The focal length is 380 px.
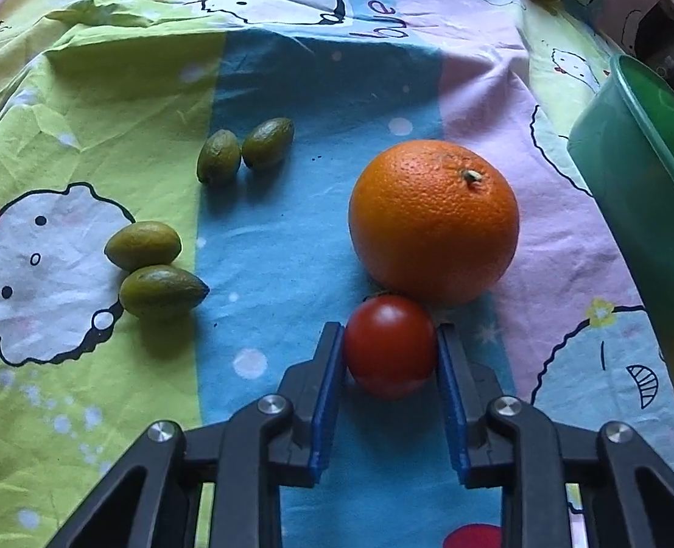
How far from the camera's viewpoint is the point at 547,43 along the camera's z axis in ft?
0.951

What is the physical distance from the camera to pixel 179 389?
11.6 cm

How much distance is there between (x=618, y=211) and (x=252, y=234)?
0.170m

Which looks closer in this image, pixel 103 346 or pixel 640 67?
pixel 103 346

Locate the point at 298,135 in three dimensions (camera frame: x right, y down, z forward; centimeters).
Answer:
(-2.0, -6.5, 16.8)

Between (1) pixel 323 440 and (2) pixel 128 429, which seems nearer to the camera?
(1) pixel 323 440

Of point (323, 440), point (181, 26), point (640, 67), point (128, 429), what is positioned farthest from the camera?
point (640, 67)

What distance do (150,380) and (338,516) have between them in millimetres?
77

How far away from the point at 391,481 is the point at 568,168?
16.7cm

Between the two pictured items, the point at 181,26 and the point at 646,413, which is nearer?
the point at 646,413

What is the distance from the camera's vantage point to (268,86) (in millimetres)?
160

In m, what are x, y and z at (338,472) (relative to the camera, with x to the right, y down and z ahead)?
(-0.002, 0.067, 0.113)

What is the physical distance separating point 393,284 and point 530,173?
0.330 feet

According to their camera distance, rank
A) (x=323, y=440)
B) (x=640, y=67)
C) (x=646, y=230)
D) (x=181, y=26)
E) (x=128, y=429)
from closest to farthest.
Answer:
1. (x=323, y=440)
2. (x=128, y=429)
3. (x=646, y=230)
4. (x=181, y=26)
5. (x=640, y=67)

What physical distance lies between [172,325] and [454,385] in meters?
0.095

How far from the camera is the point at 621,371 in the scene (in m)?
0.124

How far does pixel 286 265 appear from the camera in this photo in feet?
0.469

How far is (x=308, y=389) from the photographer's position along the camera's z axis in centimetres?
9.0

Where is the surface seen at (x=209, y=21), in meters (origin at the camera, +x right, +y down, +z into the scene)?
(-0.073, -0.127, 0.154)

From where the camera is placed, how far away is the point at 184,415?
112 mm

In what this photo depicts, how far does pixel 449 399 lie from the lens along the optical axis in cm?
8.7

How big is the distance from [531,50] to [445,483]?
1.157 feet

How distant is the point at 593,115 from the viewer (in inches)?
6.23
